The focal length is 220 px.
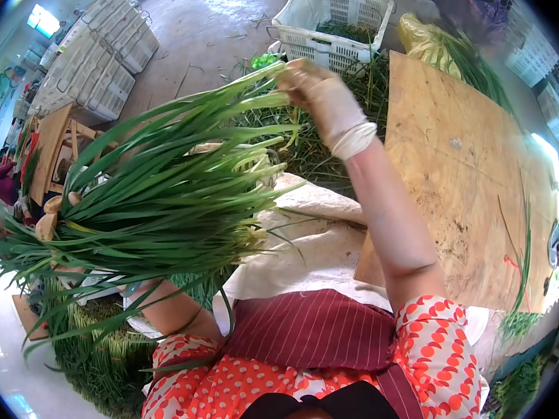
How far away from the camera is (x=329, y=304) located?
24.9 cm

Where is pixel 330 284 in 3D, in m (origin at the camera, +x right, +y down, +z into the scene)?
(0.098, 0.142, 0.385)

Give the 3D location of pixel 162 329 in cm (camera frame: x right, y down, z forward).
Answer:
(-18.0, 18.9, 25.8)

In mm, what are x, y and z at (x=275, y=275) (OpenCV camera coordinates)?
(-7, 127, 399)

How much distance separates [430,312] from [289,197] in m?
0.353

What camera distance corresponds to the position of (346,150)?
210mm

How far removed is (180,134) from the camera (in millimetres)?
173

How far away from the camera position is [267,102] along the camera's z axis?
0.712ft

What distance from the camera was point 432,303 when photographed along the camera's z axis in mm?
169

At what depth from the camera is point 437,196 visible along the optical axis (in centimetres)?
34.8

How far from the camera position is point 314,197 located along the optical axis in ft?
1.452

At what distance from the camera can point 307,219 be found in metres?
0.451

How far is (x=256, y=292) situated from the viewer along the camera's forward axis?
15.30 inches
